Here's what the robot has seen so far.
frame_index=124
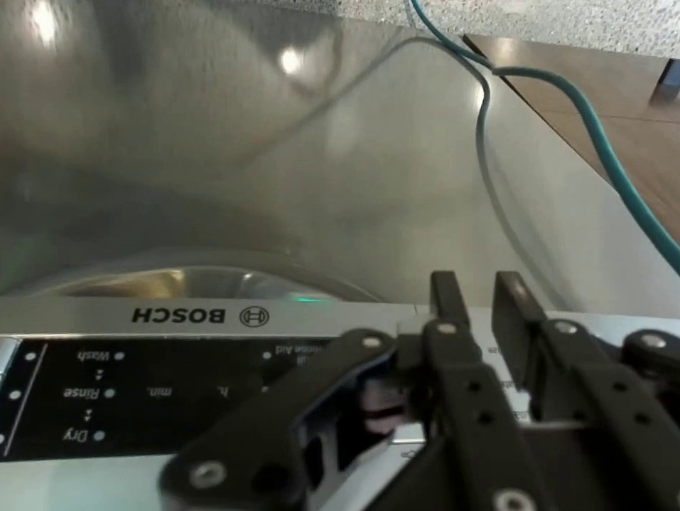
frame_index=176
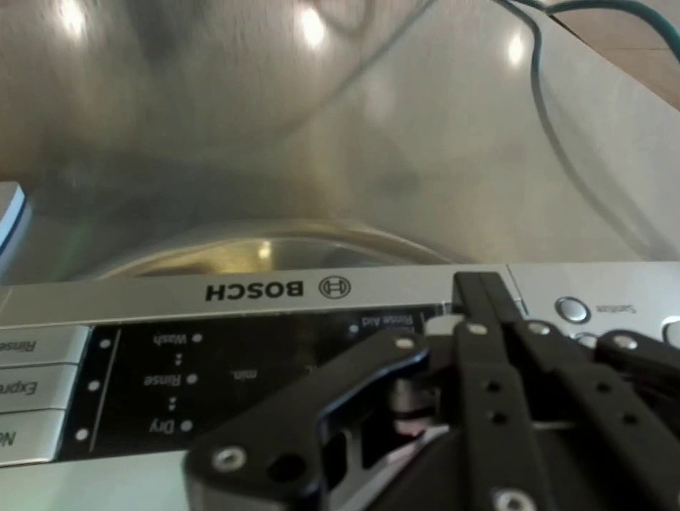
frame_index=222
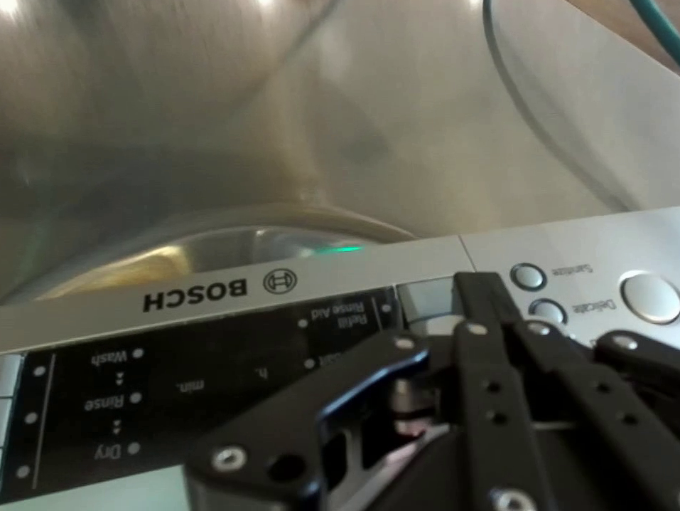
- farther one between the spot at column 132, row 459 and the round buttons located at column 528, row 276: round buttons located at column 528, row 276
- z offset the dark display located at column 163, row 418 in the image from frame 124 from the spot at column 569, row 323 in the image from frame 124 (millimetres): 54
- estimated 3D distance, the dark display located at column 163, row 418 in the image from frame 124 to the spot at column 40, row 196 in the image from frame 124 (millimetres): 177
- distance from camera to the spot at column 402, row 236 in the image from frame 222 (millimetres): 227
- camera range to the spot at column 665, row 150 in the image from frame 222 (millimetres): 270
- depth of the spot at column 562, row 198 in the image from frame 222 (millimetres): 245
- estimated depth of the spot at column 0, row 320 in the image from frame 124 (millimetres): 200
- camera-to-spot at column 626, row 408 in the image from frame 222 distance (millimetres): 88
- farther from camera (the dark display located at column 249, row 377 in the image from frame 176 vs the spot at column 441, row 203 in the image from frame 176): spot at column 441, row 203 in the image from frame 176
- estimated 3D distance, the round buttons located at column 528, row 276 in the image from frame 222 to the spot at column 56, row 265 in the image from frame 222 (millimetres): 185
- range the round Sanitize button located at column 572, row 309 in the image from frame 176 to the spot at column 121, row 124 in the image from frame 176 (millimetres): 279
